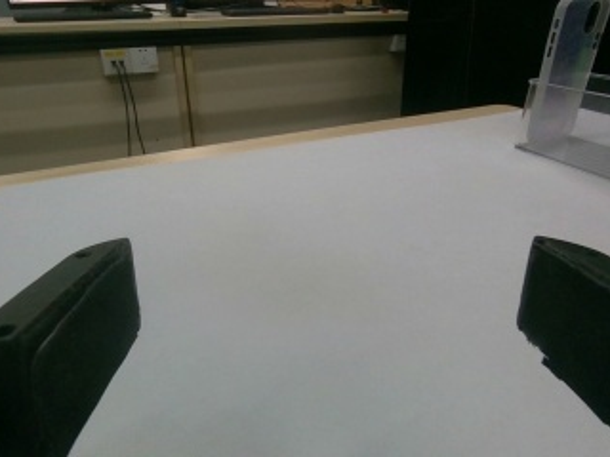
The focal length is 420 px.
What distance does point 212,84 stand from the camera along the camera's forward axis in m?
1.481

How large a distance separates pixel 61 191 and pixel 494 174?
15.78 inches

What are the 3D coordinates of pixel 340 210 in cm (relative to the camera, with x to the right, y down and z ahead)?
(2.8, -1.5, 33.6)

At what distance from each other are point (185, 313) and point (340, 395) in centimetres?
9.7

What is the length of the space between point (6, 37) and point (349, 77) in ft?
3.988

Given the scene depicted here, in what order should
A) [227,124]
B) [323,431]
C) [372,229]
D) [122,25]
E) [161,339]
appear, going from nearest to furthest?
[323,431]
[161,339]
[372,229]
[122,25]
[227,124]

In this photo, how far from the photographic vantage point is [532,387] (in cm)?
19.2

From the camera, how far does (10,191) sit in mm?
348

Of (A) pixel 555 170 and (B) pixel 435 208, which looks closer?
(B) pixel 435 208

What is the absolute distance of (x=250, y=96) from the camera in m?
1.578

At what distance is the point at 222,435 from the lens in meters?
0.168

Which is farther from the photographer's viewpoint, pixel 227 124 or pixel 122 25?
pixel 227 124

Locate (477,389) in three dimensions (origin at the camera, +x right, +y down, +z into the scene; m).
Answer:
(0.078, 0.073, 0.191)

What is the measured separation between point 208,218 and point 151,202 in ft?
0.189

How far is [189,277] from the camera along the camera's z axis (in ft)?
0.842

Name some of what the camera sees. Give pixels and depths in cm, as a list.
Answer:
- case (570, 58): 44.2 cm

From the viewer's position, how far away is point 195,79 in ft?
4.730

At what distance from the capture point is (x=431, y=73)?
4.619ft
